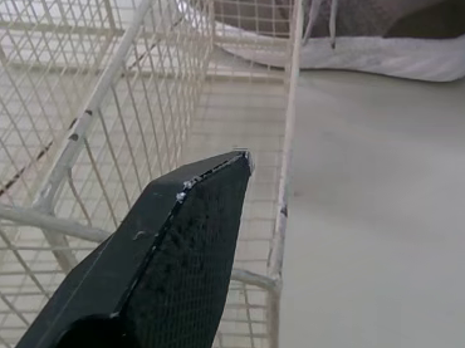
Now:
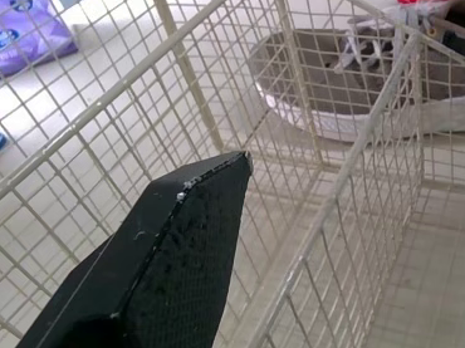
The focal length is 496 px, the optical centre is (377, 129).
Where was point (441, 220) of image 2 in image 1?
[338, 144]
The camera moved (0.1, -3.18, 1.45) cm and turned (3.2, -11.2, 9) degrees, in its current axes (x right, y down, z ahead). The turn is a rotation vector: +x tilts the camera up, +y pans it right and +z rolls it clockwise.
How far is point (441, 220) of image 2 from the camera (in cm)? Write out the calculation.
Same point in image 1: (338, 144)
Lens distortion: small
Without the rotation = (338, 144) rotated by (-3.2, 11.2, -9) degrees = (440, 170)
Shift in y = 170 - 220 = -50 px
Pixels from centre = 170 - 129 = 41 px
Depth = (focal length · move down - pixels from centre · move ahead) / shift = (496 · (-3.18) - 41 · 1.45) / (-50) = (-1577.28 - 59.45) / (-50) = -1636.73 / (-50) = 32.7 cm
